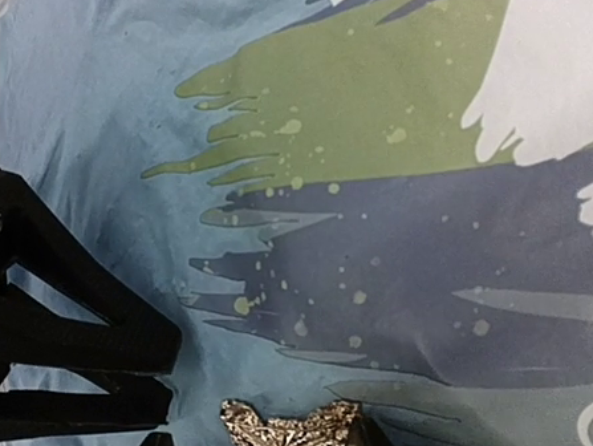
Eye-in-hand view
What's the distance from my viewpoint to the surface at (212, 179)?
The estimated depth of the surface at (212, 179) from the camera is 12.9 cm.
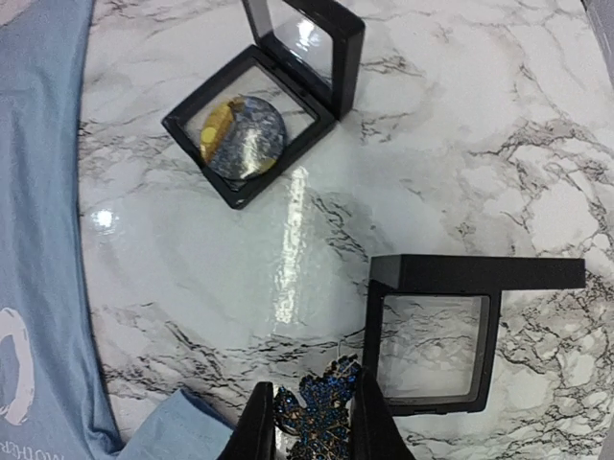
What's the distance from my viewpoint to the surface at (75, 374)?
The estimated depth of the surface at (75, 374) from the camera is 16.6 cm.
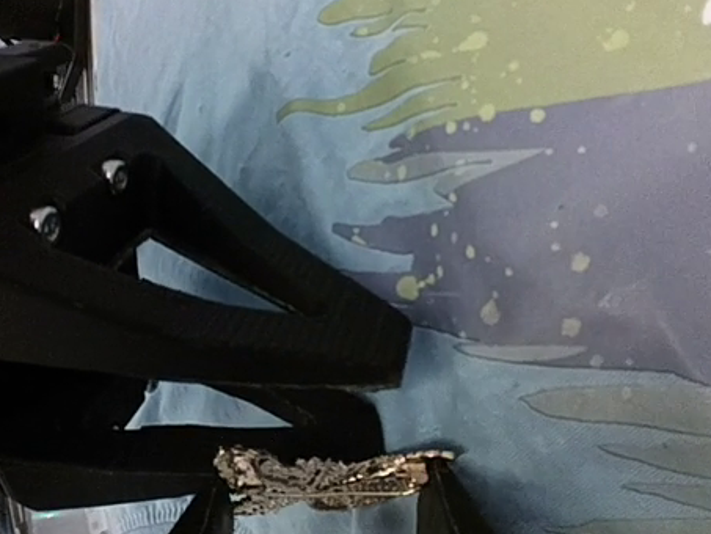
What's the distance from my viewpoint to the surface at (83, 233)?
The estimated depth of the surface at (83, 233) from the camera is 9.2 cm.
